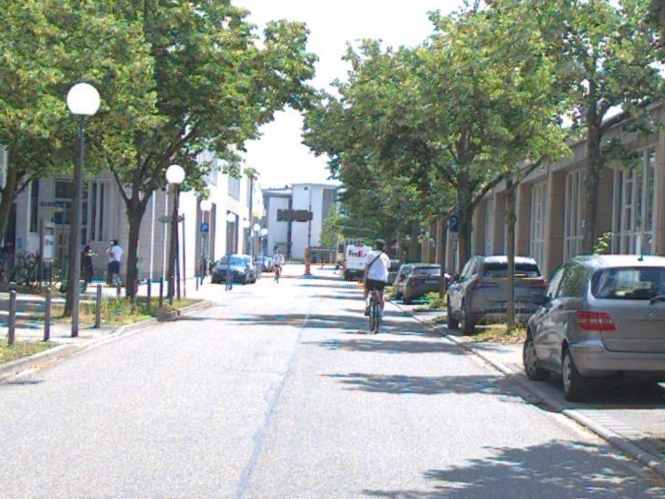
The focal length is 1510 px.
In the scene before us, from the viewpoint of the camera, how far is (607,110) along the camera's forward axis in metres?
21.8

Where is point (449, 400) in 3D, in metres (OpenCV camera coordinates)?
(1.28, 1.58, 16.40)

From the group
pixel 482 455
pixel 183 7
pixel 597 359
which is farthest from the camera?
pixel 183 7

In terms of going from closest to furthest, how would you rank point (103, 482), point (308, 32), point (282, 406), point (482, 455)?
point (103, 482), point (482, 455), point (282, 406), point (308, 32)

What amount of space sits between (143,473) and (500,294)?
73.0 ft

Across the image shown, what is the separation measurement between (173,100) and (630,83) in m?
17.8

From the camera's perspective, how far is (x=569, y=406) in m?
16.1

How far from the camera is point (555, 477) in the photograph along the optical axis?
1087 centimetres

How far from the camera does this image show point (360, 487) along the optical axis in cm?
993

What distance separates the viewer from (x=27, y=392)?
16004mm

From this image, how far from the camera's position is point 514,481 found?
10.4 meters

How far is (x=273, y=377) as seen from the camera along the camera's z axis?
18.6 meters

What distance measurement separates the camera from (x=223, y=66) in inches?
1457

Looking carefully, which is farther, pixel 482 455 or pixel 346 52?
pixel 346 52

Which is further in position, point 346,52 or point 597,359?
point 346,52

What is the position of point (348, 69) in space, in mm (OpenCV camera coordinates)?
(407, -4277, 37666)

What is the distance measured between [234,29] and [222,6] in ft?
3.27

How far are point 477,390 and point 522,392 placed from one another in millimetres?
558

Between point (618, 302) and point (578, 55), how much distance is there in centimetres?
688

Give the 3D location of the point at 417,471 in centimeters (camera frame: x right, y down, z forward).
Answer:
(61, 151, 1076)

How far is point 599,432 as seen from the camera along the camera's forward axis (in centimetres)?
1391

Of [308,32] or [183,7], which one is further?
[308,32]

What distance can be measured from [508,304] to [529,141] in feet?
14.7
